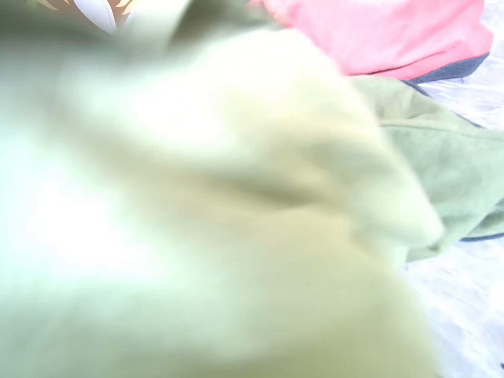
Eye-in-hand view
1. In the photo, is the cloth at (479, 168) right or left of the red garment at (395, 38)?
right
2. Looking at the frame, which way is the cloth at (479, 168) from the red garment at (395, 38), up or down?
down
